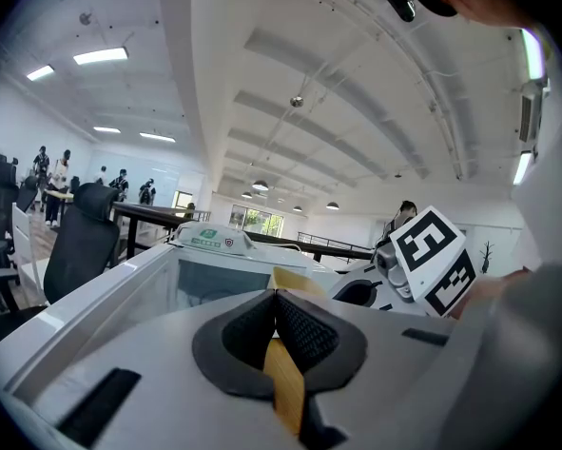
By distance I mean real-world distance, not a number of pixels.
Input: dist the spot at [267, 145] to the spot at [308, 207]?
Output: About 10.9 ft.
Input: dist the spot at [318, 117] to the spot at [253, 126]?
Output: About 5.8 ft.
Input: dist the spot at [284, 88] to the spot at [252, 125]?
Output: About 4.9 ft.
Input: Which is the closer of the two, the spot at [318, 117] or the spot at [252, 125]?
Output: The spot at [318, 117].
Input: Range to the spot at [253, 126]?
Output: About 11.3 ft.
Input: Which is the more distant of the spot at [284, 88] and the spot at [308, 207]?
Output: The spot at [308, 207].
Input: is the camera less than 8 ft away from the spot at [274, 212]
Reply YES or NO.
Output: NO.
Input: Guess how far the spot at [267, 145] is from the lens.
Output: About 13.6 ft.
